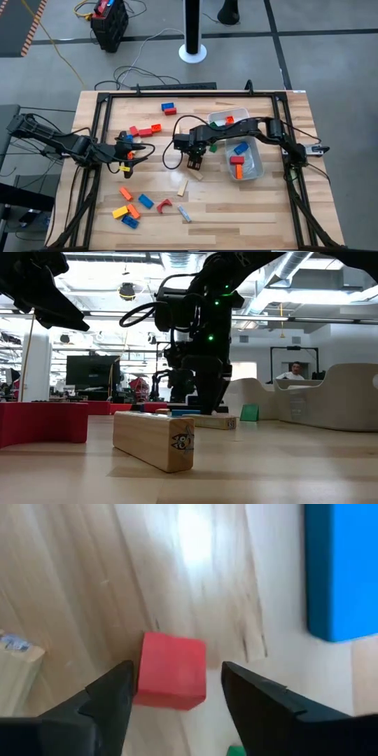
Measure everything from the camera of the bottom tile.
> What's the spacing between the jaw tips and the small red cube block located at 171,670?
0.4 inches
